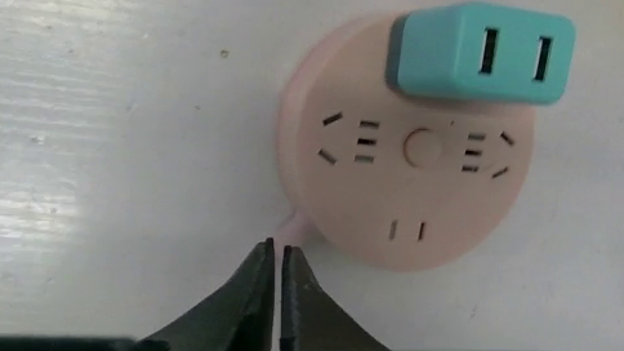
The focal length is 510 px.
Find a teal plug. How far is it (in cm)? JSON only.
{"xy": [469, 50], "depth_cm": 13.8}
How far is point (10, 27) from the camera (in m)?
0.172
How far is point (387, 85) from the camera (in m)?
0.181
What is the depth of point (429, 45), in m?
0.150
